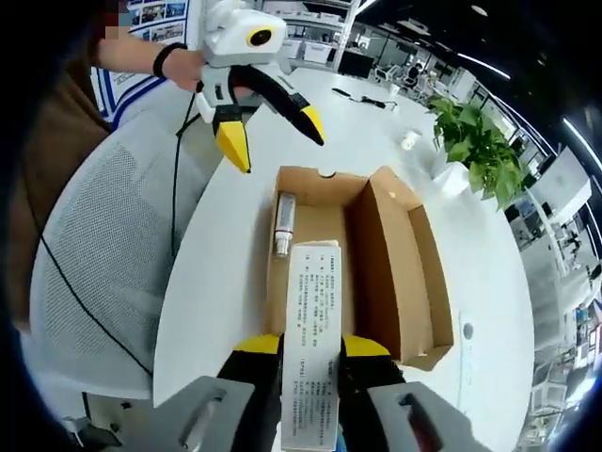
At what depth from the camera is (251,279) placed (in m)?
0.288

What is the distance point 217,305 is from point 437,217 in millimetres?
536

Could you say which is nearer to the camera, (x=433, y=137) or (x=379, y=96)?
(x=433, y=137)

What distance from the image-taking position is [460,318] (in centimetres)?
32.0

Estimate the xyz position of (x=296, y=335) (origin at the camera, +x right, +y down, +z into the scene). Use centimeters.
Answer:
(-0.7, 4.4, 8.7)

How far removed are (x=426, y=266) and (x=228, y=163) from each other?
0.472m

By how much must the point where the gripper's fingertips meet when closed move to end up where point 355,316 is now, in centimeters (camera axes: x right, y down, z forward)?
(5.7, 5.9, 15.9)

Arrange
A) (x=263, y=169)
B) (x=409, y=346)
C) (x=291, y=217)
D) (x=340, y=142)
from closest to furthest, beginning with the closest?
(x=409, y=346), (x=291, y=217), (x=263, y=169), (x=340, y=142)

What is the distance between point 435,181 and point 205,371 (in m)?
0.742

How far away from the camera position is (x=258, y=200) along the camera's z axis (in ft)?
1.186

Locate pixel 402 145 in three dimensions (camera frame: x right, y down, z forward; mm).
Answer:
(323, -345, 591)

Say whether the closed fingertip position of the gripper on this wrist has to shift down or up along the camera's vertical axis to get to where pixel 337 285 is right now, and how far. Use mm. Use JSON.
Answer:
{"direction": "up", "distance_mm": 33}

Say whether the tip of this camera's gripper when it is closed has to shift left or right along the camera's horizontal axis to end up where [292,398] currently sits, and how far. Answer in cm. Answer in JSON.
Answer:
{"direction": "left", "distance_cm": 2.0}

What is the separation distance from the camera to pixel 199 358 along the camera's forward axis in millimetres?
213

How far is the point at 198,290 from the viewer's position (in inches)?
10.27

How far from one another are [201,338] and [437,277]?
0.405 meters

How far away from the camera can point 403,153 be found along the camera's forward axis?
57.4 centimetres

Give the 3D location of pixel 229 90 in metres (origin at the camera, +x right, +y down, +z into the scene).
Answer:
(-0.077, -0.143, 0.134)

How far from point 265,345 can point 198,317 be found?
0.715 feet

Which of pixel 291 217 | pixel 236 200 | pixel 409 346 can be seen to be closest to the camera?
pixel 409 346

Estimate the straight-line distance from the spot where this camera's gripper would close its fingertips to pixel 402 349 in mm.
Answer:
135

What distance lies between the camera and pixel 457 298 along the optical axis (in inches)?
13.55

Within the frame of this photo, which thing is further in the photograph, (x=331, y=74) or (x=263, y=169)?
(x=331, y=74)

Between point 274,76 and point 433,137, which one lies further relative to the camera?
point 433,137

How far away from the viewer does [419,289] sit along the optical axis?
11.84 inches

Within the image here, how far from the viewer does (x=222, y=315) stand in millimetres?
252

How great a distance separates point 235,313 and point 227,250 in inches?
3.99
